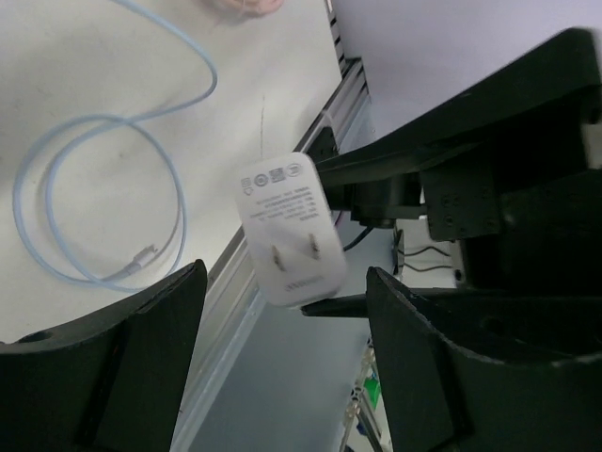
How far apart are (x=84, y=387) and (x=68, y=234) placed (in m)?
0.200

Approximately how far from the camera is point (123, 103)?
0.853 feet

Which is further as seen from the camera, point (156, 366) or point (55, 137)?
point (55, 137)

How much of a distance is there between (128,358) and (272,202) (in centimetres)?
7.0

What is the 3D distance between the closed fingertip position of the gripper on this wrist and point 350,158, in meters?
0.057

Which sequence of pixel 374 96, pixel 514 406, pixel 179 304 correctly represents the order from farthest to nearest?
pixel 374 96 > pixel 179 304 > pixel 514 406

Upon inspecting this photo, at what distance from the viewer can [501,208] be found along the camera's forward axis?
0.153 metres

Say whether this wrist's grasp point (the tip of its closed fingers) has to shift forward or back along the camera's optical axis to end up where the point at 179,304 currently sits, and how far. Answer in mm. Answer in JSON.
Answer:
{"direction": "back", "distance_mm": 31}

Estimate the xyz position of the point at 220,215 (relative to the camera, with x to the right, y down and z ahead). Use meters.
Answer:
(-0.077, -0.013, 0.361)

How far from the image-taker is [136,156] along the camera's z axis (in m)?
0.274

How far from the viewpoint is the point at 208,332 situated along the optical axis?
1.171ft

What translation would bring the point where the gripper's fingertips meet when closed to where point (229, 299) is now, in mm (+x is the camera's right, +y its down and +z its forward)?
(-67, 56, 232)

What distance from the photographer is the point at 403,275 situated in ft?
3.723

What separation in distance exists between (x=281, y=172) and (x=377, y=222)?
30.9cm

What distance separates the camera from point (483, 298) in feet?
0.443

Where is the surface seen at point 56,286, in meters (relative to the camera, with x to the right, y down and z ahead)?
(-0.153, 0.037, 0.230)

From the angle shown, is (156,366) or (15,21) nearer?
(156,366)

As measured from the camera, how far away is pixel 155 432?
10.0 centimetres

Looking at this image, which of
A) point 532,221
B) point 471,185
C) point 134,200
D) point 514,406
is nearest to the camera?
point 514,406

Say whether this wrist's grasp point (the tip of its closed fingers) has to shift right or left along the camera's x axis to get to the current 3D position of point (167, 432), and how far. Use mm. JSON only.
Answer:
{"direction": "left", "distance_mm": 34}

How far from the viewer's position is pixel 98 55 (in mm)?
241

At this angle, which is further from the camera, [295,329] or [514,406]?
[295,329]

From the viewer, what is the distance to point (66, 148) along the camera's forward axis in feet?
0.748

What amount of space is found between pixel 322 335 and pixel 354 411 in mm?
263

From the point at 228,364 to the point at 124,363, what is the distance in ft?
1.064

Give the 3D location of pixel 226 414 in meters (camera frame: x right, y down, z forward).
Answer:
(-0.079, 0.201, 0.395)

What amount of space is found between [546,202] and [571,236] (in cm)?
1.5
